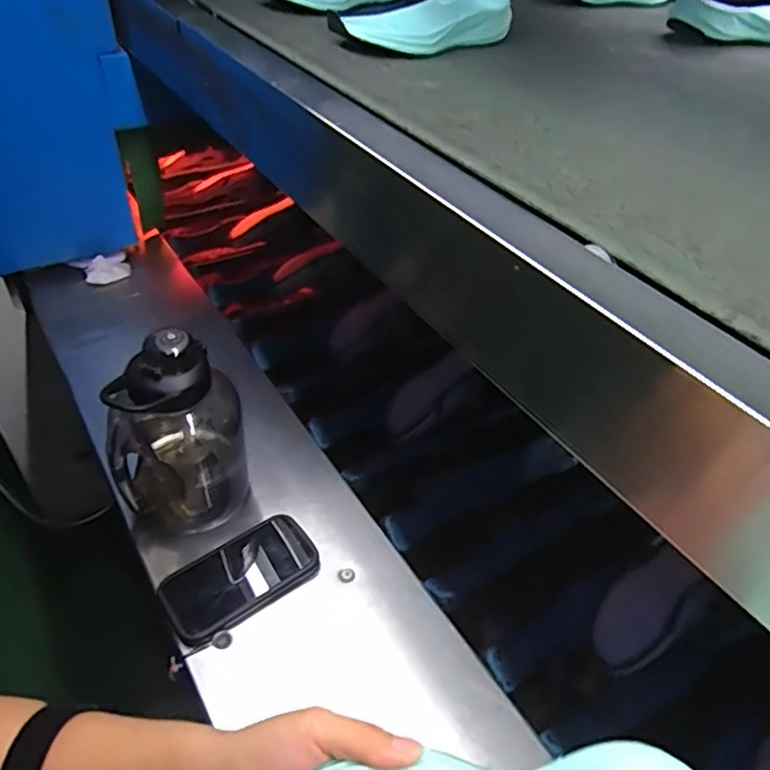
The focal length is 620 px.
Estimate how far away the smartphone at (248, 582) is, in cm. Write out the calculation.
Edges: (171, 621), (310, 540)
Physical size across the line of sight ~ 16.8 cm
Size in the image = sqrt((310 - 171)**2 + (621 - 540)**2) = 161 px
Distance from the camera = focal length * physical size / size in the image = 620 * 16.8 / 161 = 64.7 cm
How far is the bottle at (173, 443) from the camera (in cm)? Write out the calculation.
Edges: (173, 327), (173, 533)
Physical size across the line of sight ~ 21.2 cm
Size in the image = 533 - 327 = 206 px
Distance from the camera = focal length * physical size / size in the image = 620 * 21.2 / 206 = 63.8 cm
